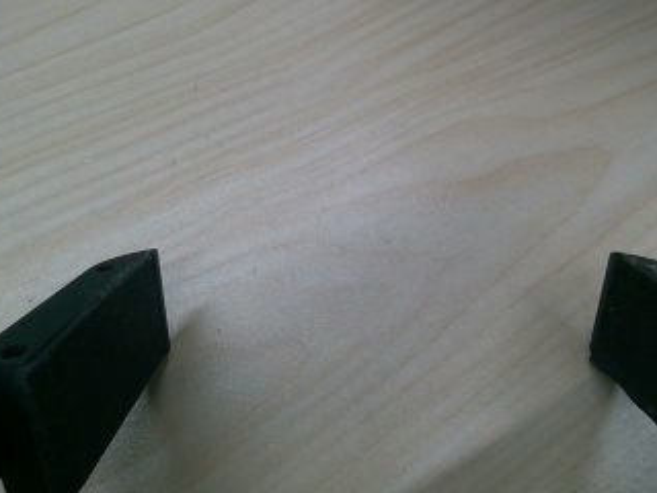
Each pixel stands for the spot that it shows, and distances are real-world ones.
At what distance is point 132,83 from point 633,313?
0.14m

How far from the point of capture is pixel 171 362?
0.10 metres

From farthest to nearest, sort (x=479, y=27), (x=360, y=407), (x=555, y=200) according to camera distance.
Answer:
(x=479, y=27), (x=555, y=200), (x=360, y=407)

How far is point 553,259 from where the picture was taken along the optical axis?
4.13 inches

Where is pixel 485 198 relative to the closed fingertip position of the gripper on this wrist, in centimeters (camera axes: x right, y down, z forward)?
(2.8, -2.0, 0.0)

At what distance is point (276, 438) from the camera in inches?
3.54

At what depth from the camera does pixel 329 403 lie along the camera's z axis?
9.3cm

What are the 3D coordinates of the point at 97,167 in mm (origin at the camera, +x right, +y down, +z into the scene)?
(-62, -21, 122)

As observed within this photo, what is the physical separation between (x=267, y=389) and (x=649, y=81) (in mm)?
139

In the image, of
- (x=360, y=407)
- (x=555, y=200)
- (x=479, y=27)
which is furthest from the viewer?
(x=479, y=27)

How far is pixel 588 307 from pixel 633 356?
0.084 feet

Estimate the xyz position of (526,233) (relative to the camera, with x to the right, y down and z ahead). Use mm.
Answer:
(49, -3, 108)

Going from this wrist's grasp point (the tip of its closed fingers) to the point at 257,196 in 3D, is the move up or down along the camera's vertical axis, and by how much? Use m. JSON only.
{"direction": "up", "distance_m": 0.020}

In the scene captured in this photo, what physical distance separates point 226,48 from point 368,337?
0.332 ft

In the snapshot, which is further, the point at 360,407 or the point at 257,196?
the point at 257,196

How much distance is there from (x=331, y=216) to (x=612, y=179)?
0.244ft

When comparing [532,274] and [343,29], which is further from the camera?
[343,29]

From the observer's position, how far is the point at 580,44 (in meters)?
0.14

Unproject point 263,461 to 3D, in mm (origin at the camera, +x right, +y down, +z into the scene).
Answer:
(-13, 43, 88)

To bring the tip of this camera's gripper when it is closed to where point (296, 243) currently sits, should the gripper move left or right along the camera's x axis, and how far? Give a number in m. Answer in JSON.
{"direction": "left", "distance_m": 0.020}

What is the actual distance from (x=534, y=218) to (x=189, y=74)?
0.352ft

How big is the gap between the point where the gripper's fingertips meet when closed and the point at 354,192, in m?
0.02

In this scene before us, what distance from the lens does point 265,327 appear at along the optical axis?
0.329 feet

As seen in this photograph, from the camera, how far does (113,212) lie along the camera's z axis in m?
0.12

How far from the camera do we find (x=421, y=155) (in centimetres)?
12.0

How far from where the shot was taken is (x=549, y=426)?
3.50 inches
